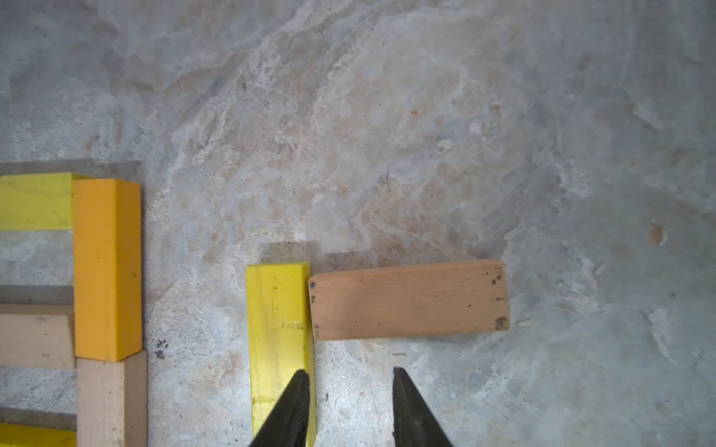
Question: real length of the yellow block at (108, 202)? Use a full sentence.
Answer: The longest measurement of the yellow block at (108, 202) is around 0.092m.

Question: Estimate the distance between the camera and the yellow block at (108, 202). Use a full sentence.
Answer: The yellow block at (108, 202) has a depth from the camera of 0.135m.

